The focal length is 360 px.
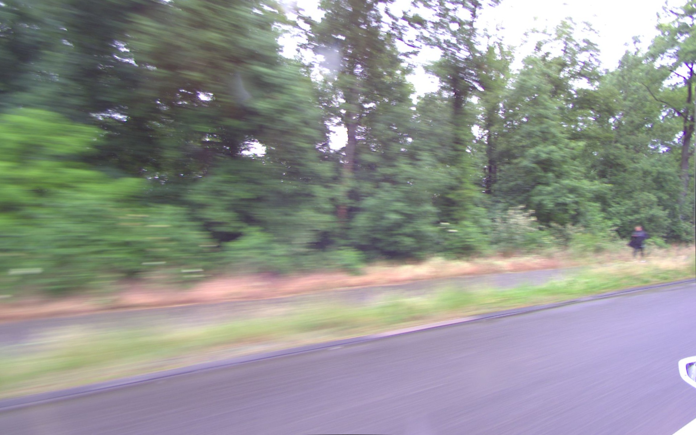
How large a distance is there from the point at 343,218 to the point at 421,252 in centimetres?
521

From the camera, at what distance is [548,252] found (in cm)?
1624

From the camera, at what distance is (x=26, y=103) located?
11.2m

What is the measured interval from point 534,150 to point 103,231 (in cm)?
2067

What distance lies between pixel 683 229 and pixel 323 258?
95.4 ft

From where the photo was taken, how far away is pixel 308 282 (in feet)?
31.1

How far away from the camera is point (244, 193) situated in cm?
1075

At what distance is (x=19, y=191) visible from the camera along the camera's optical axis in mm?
8078

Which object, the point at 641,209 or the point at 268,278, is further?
the point at 641,209

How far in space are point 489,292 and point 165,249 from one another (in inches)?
296

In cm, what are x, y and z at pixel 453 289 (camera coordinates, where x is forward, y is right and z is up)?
(727, 209, -136)

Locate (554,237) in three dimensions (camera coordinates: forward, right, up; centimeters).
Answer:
(1996, 1141, -94)

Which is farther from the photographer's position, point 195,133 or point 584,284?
point 195,133

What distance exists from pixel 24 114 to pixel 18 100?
1232 mm

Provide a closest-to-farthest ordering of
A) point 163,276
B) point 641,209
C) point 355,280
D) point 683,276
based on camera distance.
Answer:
point 163,276 → point 355,280 → point 683,276 → point 641,209

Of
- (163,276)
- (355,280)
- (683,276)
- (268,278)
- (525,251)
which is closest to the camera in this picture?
(163,276)

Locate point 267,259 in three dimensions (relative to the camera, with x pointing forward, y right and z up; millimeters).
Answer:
(10150, -2355, -1068)

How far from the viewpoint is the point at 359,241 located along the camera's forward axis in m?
14.6

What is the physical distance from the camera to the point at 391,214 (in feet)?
42.3

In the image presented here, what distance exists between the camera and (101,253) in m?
7.45

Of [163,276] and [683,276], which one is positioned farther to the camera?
[683,276]

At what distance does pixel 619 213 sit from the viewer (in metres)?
24.4

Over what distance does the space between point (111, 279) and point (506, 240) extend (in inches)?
700
